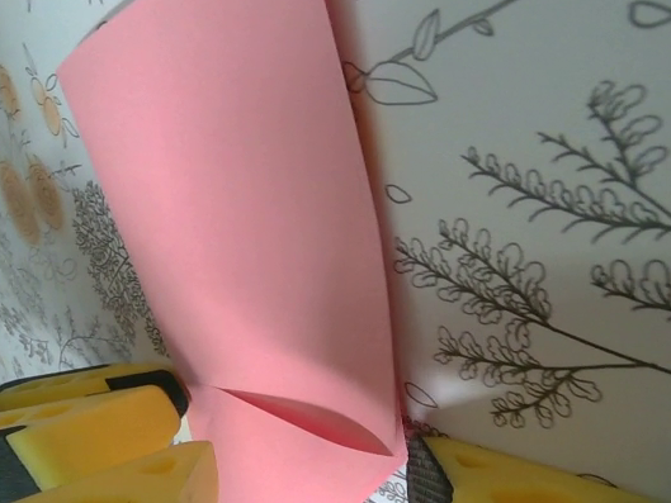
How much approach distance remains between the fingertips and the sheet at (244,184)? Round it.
around 1 inch

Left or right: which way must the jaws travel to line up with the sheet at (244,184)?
left

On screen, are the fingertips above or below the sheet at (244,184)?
below

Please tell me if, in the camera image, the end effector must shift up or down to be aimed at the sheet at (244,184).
up

